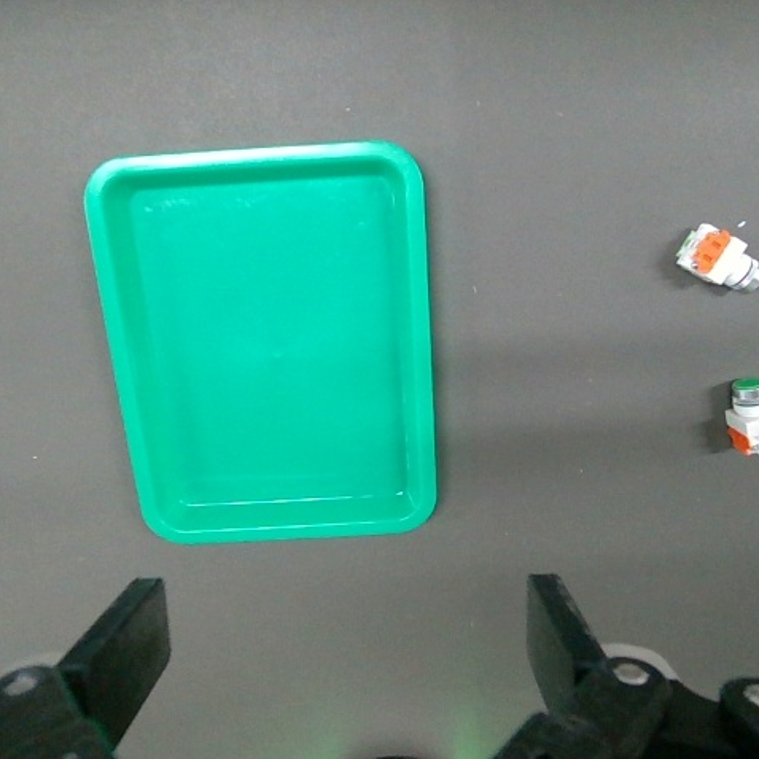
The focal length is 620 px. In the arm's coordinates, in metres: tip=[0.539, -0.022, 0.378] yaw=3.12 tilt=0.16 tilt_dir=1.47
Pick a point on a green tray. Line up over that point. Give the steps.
Green tray: pixel (256, 153)
Spot straight below the gripper: (381, 348)
Gap right in the picture ≈ -0.092 m
Gap up in the picture ≈ 0.160 m
Picture right, in the arm's axes = (cos(yaw), sin(yaw)) = (cos(3.12), sin(3.12)) = (-1.000, 0.022)
Picture up, in the arm's axes = (-sin(yaw), cos(yaw)) = (-0.022, -1.000)
Move = gap right × picture right + gap up × picture up = -0.092 × (-1.000, 0.022) + 0.160 × (-0.022, -1.000) = (0.088, -0.162) m
Goal = tip + move = (0.539, -0.022) + (0.088, -0.162) = (0.627, -0.184) m
Distance to move = √(0.088² + (-0.162)²) = 0.184 m
Already lined up (within 0.02 m)? 0.184 ≥ 0.02, so no
